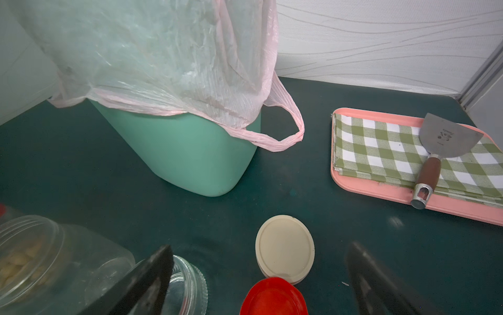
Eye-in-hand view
Operator: What's the horizontal offset of the beige lid at (285,248) from the tool tip in this view? Roughly is fine. Tell me briefly.
Robot: Roughly 4 centimetres to the right.
Operator: What is the depth value of the beige lid at (285,248)? Roughly is fine. Tell me briefly.
Robot: Estimated at 24 centimetres.
Operator: How should I move — left/right, up/down — so the gripper aims at the loose red lid at (273,297)? Roughly is fine. Answer in a sentence.
Robot: Adjust 2 centimetres to the right and 14 centimetres down.
